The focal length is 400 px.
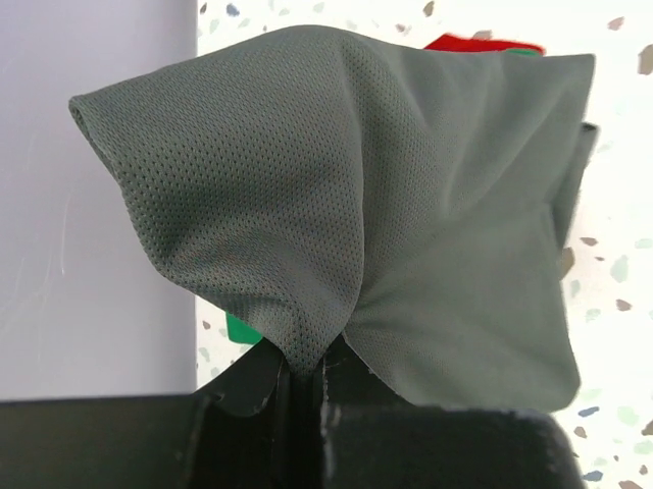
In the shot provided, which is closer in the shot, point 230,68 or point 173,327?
point 230,68

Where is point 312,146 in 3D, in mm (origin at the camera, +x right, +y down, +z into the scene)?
(-5, -25, 99)

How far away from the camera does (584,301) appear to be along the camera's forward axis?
31.4 centimetres

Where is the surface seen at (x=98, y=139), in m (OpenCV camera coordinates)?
(-0.049, -0.023, 0.082)

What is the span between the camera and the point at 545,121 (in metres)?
0.20

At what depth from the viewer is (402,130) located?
4.87 inches

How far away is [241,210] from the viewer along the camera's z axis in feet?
0.31

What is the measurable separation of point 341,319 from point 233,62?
0.239 ft

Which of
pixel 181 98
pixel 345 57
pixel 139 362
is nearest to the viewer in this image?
pixel 181 98

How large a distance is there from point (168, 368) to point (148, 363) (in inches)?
1.14

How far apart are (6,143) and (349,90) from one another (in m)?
0.28

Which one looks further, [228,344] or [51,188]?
[228,344]

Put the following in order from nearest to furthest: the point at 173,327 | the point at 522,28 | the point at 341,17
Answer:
the point at 522,28
the point at 341,17
the point at 173,327

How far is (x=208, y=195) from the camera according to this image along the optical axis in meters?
0.09

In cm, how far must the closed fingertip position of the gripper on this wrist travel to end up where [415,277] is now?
4.3

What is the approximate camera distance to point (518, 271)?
21.3cm

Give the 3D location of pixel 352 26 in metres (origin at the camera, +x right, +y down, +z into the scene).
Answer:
(0.017, -0.189, 0.338)

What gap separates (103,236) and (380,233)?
0.31 m

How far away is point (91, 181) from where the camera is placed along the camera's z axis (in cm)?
33.6

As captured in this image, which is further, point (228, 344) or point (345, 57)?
point (228, 344)

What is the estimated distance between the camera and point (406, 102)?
0.12 m

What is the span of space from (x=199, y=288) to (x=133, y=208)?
0.02m

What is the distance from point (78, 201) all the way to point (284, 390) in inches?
12.94

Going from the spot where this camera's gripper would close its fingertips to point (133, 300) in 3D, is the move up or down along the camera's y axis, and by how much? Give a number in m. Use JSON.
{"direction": "down", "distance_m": 0.028}

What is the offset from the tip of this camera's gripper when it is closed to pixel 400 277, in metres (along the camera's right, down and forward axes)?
(0.033, -0.013, 0.002)

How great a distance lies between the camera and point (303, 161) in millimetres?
98

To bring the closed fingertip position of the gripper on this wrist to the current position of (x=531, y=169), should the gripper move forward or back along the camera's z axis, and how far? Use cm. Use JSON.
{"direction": "forward", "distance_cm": 5.9}
